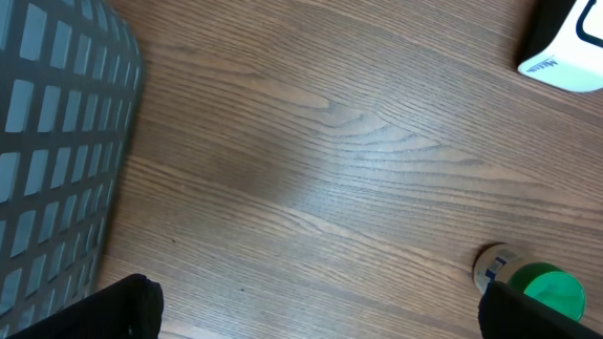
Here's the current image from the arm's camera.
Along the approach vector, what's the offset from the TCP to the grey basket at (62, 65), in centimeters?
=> 12.4 cm
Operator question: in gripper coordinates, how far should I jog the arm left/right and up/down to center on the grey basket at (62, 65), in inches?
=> left: 5.6 in / up: 1.7 in
